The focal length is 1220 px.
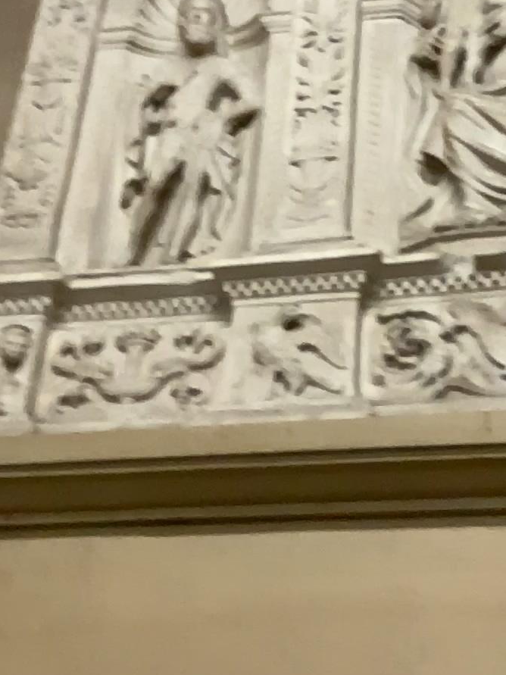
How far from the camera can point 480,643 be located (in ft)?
5.51

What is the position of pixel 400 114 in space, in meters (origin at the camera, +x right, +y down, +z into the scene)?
(0.27, -0.40, 2.19)

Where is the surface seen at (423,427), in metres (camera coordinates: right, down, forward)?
(0.24, 0.13, 1.74)

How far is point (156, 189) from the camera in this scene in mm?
2320

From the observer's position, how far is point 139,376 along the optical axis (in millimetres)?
2090

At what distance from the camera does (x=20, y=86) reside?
2568 mm

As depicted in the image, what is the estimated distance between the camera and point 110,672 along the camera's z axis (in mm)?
1832

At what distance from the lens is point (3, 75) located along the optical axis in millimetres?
2806

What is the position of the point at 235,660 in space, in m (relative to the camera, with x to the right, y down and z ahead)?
(-0.02, 0.45, 1.78)

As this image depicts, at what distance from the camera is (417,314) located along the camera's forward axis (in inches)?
77.0

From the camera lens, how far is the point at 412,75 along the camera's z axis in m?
2.23

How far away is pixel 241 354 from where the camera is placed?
6.62 feet
